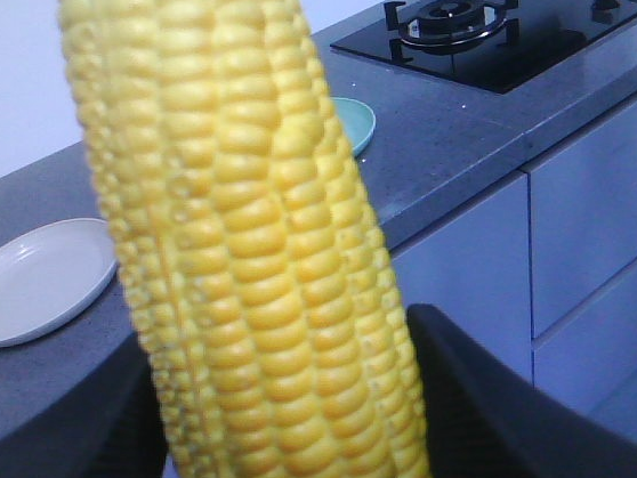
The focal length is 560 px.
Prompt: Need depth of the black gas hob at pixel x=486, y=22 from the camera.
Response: Around 0.952 metres.

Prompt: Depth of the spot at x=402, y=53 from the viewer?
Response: Around 0.976 metres.

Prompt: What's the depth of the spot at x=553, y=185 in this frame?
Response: Around 0.788 metres.

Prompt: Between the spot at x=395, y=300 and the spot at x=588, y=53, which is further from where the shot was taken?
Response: The spot at x=588, y=53.

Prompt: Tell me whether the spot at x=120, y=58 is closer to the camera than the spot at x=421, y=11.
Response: Yes.

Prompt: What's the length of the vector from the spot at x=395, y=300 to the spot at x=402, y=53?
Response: Around 0.946 metres.

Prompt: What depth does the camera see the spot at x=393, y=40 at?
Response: Around 1.029 metres.

